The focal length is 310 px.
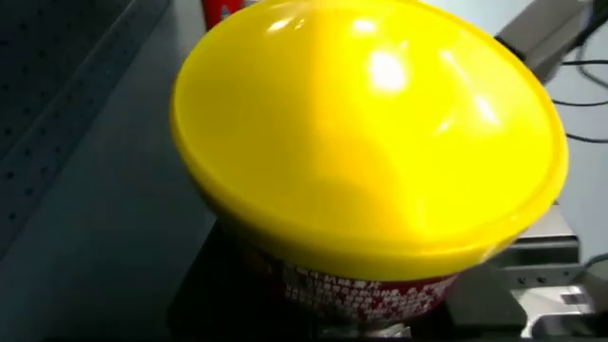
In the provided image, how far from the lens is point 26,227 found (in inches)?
10.95

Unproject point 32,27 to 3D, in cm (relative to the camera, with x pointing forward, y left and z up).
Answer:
(28.2, 24.7, 13.9)

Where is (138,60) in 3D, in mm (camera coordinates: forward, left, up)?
(452, 241, 173)

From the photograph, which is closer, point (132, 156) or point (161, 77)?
point (132, 156)

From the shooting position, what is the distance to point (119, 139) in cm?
35.0

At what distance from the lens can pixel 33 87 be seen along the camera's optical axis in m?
0.28

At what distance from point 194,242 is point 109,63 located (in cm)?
28.4

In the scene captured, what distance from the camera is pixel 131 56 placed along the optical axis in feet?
1.46

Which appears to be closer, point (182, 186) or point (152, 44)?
point (182, 186)

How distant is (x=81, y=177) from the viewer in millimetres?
315

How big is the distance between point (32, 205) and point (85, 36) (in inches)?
7.75

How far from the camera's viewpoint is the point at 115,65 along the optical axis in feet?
1.34

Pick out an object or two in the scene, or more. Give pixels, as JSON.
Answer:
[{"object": "yellow lid", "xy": [370, 133]}]

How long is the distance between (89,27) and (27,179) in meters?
0.19

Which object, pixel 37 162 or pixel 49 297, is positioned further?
pixel 37 162

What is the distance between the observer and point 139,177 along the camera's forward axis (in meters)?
0.32

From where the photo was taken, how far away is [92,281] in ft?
0.82
